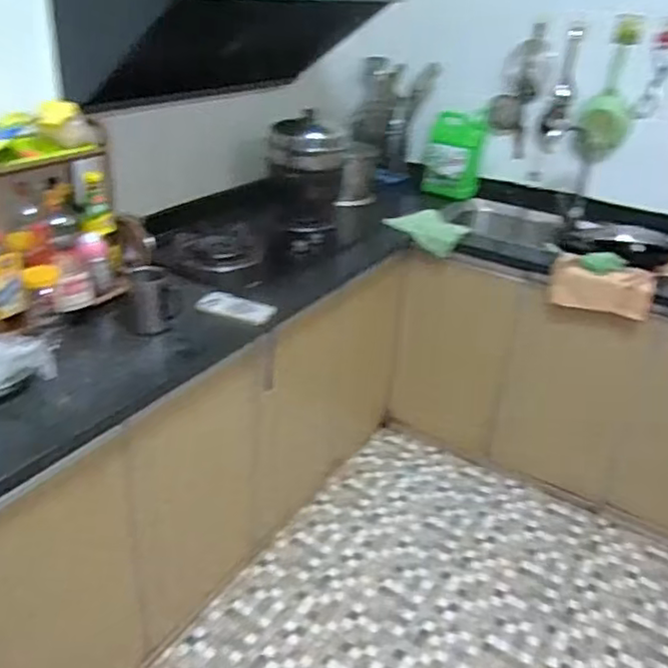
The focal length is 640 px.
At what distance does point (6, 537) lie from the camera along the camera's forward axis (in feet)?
3.25

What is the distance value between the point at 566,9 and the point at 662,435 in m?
1.29

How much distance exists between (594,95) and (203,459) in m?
1.62

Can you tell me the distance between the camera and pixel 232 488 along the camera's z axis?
5.096 ft

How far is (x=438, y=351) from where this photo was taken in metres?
2.11

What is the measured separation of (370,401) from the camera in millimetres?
2176

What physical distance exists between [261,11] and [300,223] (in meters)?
0.56

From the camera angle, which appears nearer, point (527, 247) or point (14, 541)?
point (14, 541)

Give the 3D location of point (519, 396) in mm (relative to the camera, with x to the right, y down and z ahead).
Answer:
(580, 195, 2022)

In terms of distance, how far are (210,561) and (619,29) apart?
1881 mm

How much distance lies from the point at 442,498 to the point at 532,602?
1.362 ft

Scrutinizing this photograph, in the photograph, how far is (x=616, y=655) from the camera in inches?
62.50

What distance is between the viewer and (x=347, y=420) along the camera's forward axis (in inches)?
80.99

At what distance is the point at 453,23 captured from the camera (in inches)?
82.19

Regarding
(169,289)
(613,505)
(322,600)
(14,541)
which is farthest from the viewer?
(613,505)

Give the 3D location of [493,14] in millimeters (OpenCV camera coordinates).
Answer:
(506, -1018, 2035)

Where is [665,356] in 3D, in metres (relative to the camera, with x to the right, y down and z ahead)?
(0.909, 0.060, 1.784)

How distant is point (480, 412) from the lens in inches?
83.10

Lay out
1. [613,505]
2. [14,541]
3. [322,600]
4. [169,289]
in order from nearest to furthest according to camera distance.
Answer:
[14,541]
[169,289]
[322,600]
[613,505]

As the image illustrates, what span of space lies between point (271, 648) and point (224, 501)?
37.4 centimetres

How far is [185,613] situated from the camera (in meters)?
1.56

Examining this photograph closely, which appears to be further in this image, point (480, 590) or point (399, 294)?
point (399, 294)

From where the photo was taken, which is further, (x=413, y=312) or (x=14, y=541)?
(x=413, y=312)
